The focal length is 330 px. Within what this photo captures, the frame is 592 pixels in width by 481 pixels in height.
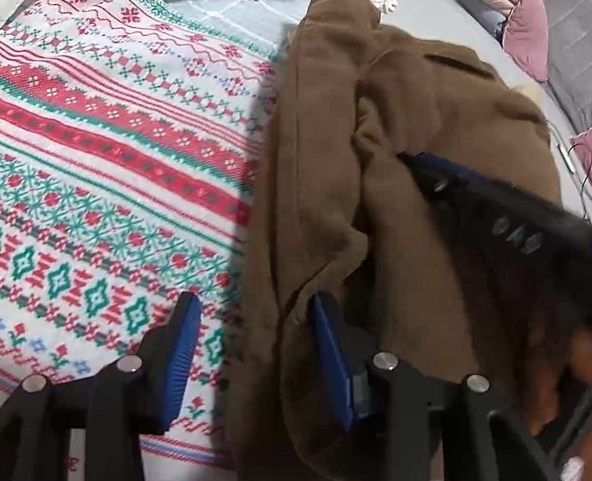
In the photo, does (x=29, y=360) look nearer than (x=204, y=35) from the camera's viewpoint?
Yes

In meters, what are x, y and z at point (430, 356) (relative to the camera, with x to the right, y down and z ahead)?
(0.054, 0.045, 0.114)

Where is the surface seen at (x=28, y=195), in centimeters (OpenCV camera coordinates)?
(-10.9, -1.7, 10.0)

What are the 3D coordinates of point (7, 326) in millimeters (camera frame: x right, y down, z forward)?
(-102, 34, 79)

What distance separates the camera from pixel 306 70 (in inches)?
5.91

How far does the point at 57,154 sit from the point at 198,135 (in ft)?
0.242

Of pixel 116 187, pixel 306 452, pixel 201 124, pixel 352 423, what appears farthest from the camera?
pixel 201 124

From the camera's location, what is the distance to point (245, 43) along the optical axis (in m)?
0.211

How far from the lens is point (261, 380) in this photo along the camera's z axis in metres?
0.110

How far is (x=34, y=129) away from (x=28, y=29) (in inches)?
3.82

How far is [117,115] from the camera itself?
13.8 cm

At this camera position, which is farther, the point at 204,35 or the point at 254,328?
the point at 204,35

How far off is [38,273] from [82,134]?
72 mm

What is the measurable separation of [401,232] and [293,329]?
5.8 cm

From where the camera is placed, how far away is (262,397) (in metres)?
0.108

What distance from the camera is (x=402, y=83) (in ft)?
0.504

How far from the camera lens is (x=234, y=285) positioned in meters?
0.139

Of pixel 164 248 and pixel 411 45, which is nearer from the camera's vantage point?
pixel 164 248

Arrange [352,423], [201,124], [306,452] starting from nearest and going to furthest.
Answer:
[352,423], [306,452], [201,124]

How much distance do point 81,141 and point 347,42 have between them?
0.155 meters

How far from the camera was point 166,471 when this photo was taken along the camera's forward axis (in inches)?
3.61

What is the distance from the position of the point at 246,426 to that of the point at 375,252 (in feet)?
0.274

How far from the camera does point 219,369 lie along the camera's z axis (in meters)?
0.121
